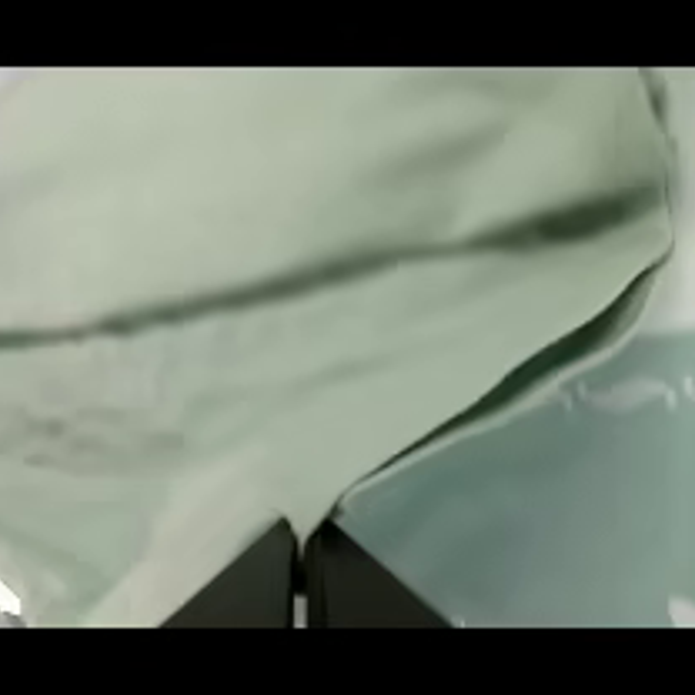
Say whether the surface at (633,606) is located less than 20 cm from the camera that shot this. No.
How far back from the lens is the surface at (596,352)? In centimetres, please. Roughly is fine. 27 cm.
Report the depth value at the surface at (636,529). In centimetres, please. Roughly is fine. 27 cm.
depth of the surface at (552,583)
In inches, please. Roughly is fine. 12 in.
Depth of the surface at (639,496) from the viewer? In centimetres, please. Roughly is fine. 27 cm.
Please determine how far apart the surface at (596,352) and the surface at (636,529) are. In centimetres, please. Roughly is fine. 6 cm.
